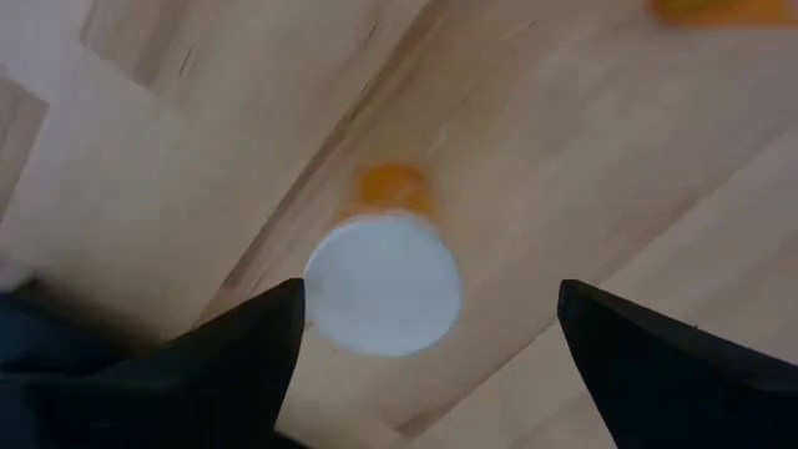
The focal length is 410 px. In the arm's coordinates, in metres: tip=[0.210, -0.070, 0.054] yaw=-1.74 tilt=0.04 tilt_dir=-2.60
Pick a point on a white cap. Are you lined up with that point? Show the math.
White cap: at (382, 281)
Where the gripper would land: (437, 289)
Offset right in the image ≈ -0.015 m
Offset up in the image ≈ 0.001 m
Image right, in the arm's axes = (cos(yaw), sin(yaw)) = (cos(-1.74), sin(-1.74)) = (-0.168, -0.986)
Image up, in the arm's axes = (-sin(yaw), cos(yaw)) = (0.986, -0.168)
Move = offset right × image right + offset up × image up = -0.015 × (-0.168, -0.986) + 0.001 × (0.986, -0.168) = (0.004, 0.015) m
Target = tip + move = (0.210, -0.070) + (0.004, 0.015) = (0.214, -0.055) m
Distance to move = √(0.004² + 0.015²) = 0.016 m
Lined up (within 0.02 m)? 0.016 < 0.02, so yes
